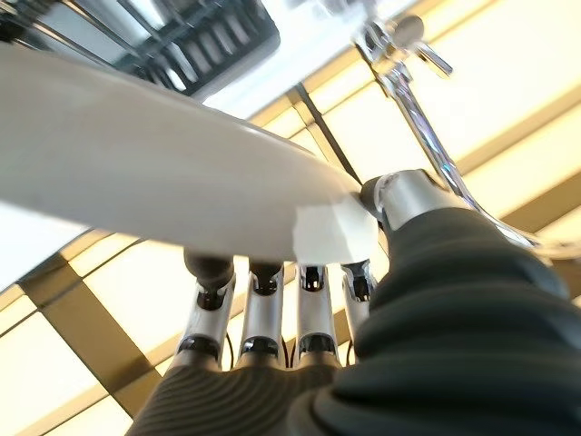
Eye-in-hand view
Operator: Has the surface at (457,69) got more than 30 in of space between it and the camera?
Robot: no
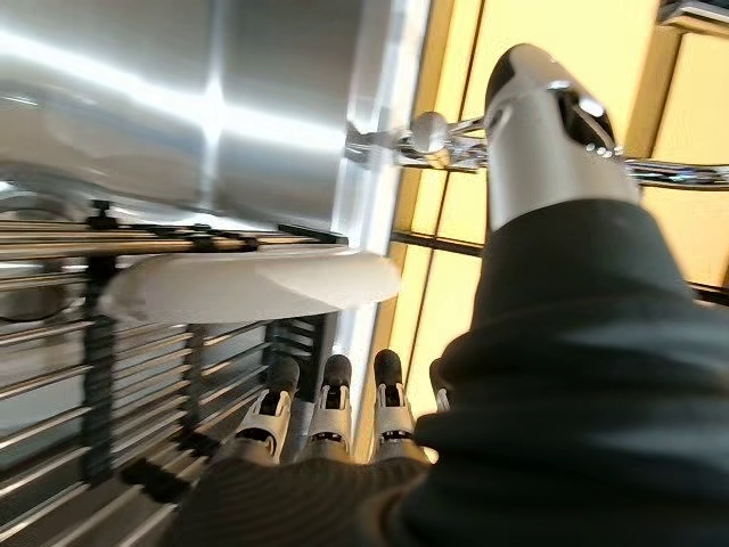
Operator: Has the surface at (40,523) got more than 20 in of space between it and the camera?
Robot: no
